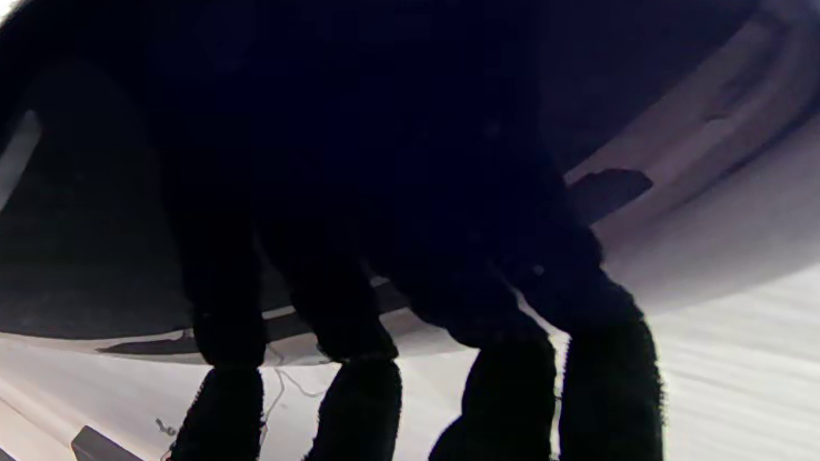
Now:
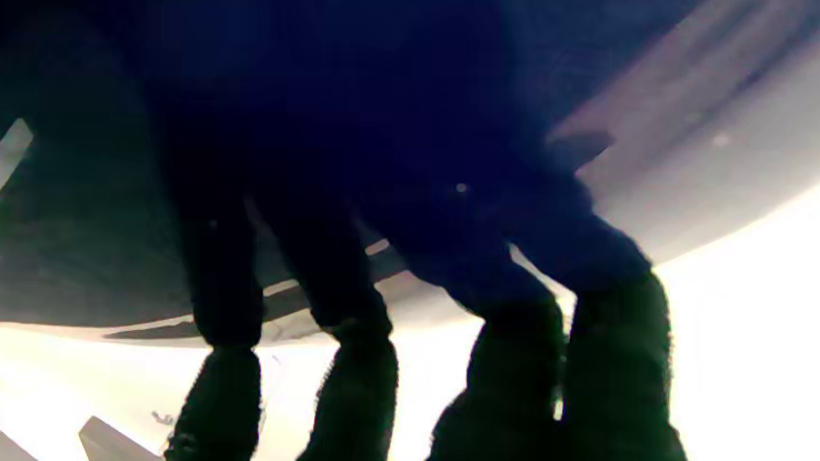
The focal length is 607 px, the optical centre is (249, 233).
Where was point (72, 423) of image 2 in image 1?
[65, 434]
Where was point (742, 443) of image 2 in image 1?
[733, 451]
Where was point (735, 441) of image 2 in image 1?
[726, 449]
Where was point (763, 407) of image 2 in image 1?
[754, 416]
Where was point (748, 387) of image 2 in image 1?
[739, 396]
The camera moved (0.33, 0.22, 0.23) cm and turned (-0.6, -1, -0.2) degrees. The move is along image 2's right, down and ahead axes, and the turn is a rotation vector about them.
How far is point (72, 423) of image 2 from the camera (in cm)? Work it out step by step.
Match in image 1: (65, 434)
Lens distortion: small
With the camera's turn undone = (65, 434) rotated by (0.6, 1, 0.2) degrees = (76, 425)
Shift in x = 76 - 72 = 4 px, too small to triangulate
Depth ~ 61.9 cm
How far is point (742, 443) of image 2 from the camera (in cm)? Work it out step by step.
Match in image 1: (733, 451)
Lens distortion: small
With the camera's turn undone = (733, 451) rotated by (0.6, 1, 0.2) degrees = (748, 449)
Shift in x = 748 - 742 = 6 px, too small to triangulate
Depth ~ 14.6 cm
